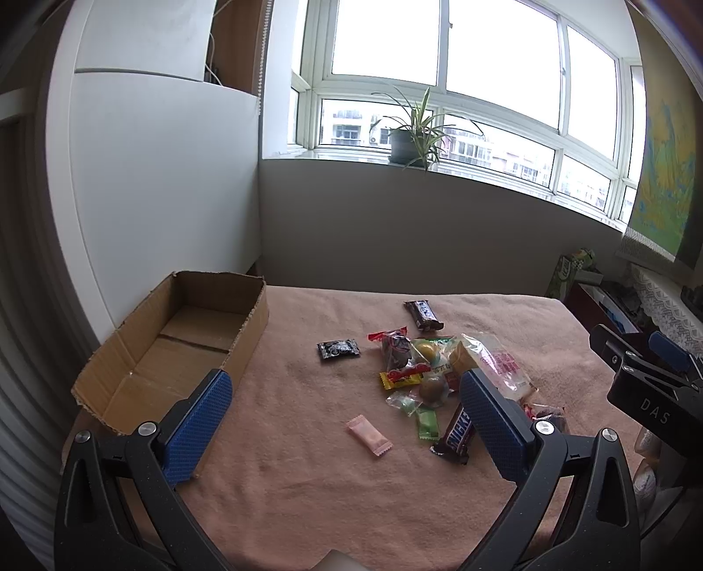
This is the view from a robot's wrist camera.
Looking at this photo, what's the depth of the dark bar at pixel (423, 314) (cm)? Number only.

38.5

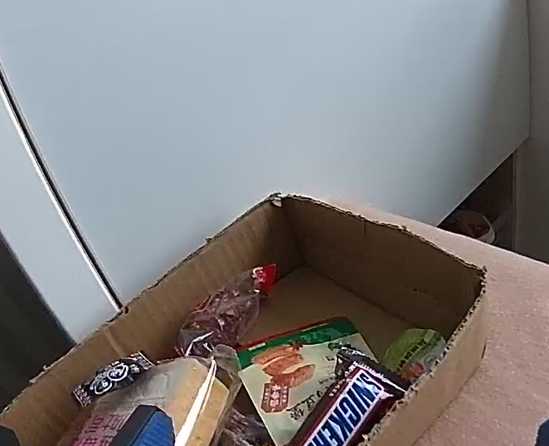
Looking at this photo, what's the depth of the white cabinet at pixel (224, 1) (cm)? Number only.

31.9

